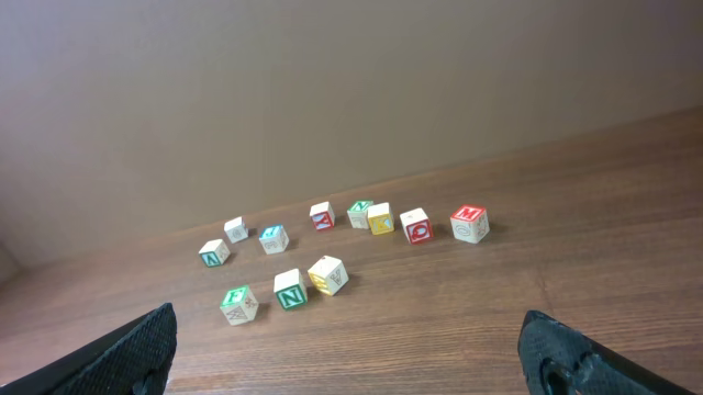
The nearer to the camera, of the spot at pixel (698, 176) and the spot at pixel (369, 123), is the spot at pixel (698, 176).
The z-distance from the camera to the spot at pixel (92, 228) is 78.7cm.
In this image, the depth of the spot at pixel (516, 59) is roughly 52.2cm.
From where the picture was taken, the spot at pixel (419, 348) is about 30.8cm away.
